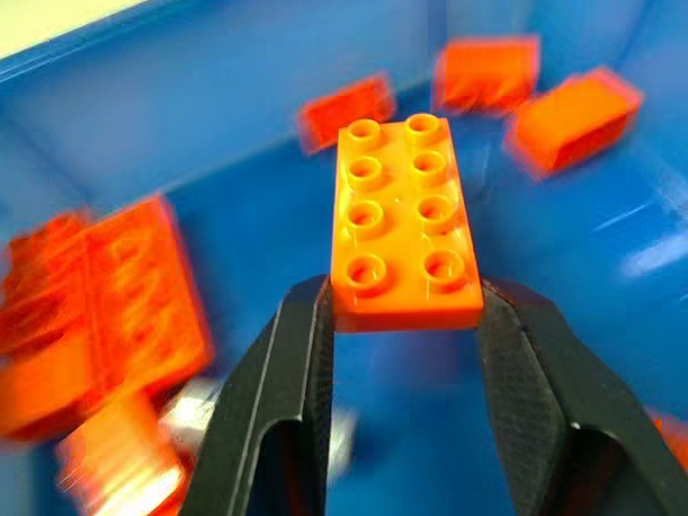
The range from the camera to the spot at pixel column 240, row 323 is 0.134 meters.
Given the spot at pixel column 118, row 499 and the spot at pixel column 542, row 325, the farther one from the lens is the spot at pixel column 118, row 499.
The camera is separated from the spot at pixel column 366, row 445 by 0.104 meters.
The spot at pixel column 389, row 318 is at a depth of 0.088 meters.
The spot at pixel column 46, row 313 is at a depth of 0.130 meters.
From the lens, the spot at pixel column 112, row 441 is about 0.105 meters away.
